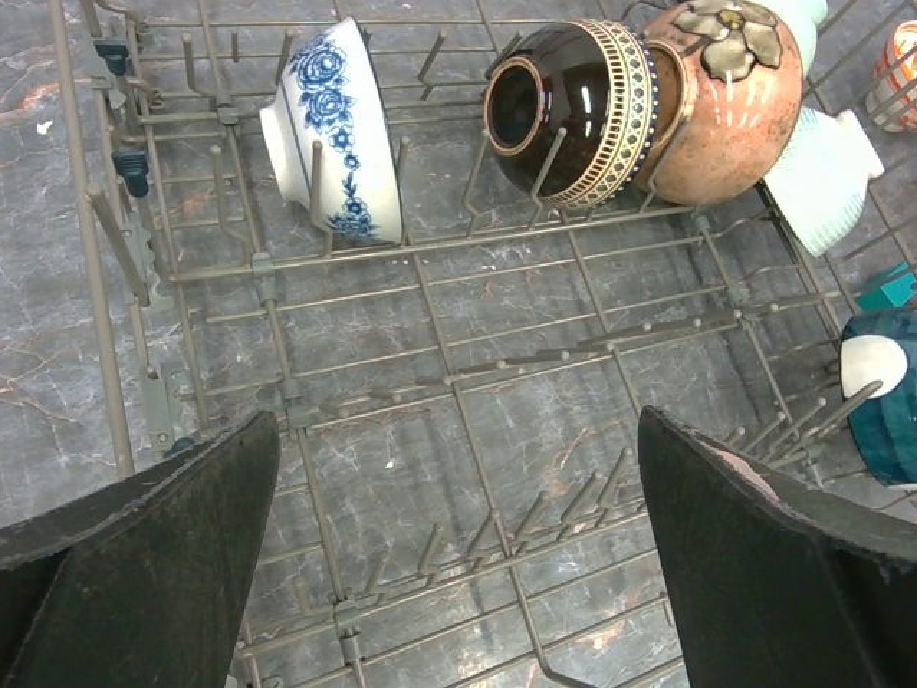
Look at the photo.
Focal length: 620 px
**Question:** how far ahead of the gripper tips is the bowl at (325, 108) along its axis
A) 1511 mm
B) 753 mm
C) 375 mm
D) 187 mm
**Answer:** D) 187 mm

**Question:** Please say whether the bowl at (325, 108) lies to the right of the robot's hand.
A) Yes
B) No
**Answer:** B) No

